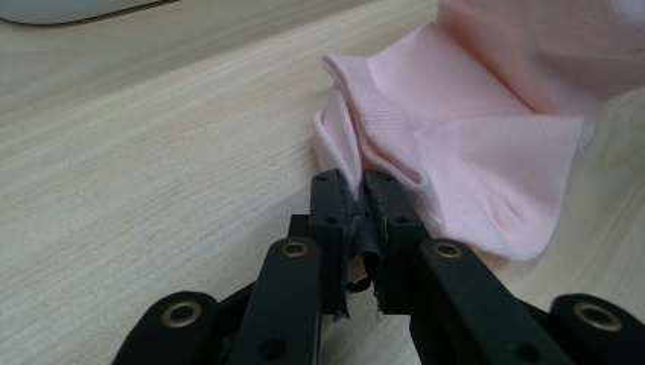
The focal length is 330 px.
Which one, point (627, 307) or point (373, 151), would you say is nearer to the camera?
point (373, 151)

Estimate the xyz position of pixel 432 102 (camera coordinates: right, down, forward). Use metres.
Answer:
(0.046, -0.034, 0.138)

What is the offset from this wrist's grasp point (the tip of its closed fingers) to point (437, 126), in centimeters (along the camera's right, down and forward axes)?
(3.2, -2.8, 0.6)

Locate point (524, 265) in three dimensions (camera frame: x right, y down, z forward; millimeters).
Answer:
(68, 28, 112)

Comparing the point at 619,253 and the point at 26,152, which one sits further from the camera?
the point at 619,253

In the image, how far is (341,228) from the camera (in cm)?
7.2

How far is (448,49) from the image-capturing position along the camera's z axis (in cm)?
16.3

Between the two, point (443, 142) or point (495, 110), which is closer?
point (443, 142)

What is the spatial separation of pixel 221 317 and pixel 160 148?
78 mm

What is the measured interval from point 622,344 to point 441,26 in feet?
0.518

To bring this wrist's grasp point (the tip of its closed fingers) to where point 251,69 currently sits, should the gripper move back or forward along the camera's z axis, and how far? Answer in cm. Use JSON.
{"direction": "forward", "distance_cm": 3.3}

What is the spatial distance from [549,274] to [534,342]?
92 millimetres

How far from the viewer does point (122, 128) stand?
0.387 ft

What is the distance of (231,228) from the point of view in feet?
0.351

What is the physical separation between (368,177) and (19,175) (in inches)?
4.26

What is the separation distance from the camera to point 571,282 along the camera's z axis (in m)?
0.121

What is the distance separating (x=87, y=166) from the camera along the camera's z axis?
108 millimetres

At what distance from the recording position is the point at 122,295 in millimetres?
91

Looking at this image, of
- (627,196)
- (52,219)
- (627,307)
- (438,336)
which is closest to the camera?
(438,336)

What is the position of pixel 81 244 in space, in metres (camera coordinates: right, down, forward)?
(-0.070, 0.018, 0.096)

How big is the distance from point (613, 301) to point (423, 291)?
106 mm

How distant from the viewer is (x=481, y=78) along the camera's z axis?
154mm

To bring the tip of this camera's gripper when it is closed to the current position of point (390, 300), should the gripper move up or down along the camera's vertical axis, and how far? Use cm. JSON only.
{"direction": "down", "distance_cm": 1.9}

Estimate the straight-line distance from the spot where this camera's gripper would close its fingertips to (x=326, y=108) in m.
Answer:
0.034

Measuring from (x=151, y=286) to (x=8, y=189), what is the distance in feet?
0.179

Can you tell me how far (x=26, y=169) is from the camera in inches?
4.08

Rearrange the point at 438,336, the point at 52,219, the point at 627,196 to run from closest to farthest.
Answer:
the point at 438,336, the point at 52,219, the point at 627,196
